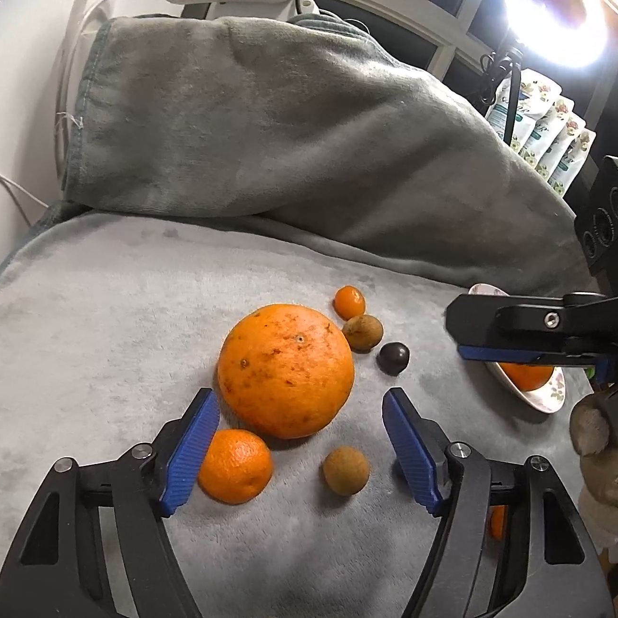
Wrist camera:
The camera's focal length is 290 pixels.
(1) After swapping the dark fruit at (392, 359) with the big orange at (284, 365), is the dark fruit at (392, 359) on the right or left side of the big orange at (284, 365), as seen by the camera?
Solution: Left.
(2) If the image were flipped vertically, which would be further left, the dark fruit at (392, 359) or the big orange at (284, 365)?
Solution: The big orange.
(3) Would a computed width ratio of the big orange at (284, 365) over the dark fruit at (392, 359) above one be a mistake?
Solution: No.
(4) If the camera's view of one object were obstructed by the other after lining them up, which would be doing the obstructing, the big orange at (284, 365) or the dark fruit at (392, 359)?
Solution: The big orange.
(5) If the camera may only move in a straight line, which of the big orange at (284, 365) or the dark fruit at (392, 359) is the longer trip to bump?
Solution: The dark fruit.
